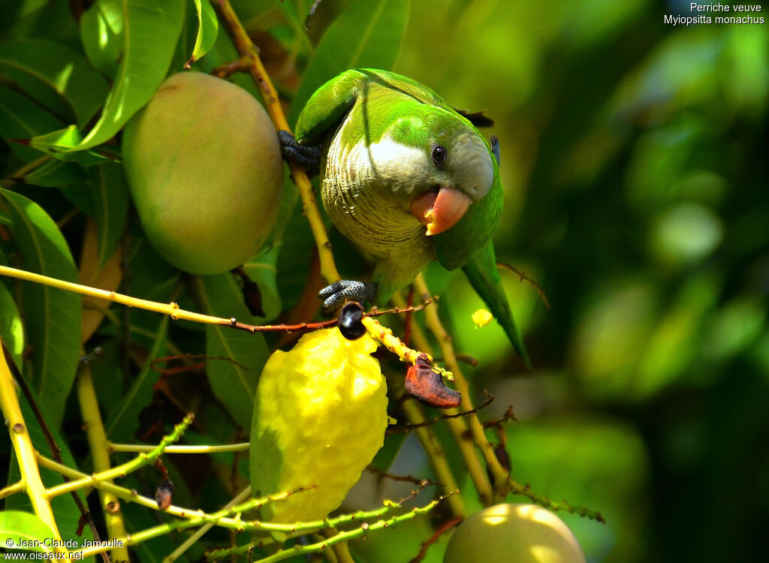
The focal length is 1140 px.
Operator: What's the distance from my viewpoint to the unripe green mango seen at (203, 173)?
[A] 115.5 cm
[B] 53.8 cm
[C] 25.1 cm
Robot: B
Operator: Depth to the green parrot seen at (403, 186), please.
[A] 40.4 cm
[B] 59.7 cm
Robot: B
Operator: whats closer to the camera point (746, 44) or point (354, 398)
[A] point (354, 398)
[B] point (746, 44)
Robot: A
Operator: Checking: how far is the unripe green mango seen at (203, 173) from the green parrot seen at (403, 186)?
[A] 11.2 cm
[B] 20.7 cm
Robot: A
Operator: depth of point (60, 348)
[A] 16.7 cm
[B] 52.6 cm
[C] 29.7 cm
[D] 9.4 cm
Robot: B
